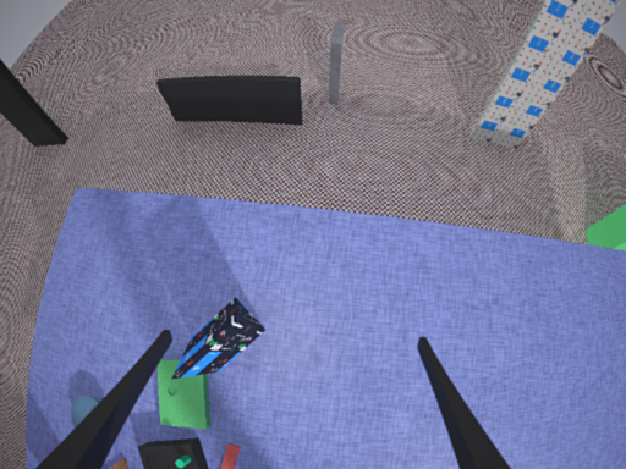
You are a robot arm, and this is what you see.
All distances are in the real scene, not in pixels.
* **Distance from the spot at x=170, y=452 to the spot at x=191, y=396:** 10 centimetres
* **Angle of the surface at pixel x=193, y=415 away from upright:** 90°
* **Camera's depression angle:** 69°
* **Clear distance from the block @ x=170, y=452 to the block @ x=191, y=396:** 2 centimetres
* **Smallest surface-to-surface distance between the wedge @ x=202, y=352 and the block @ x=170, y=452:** 12 centimetres
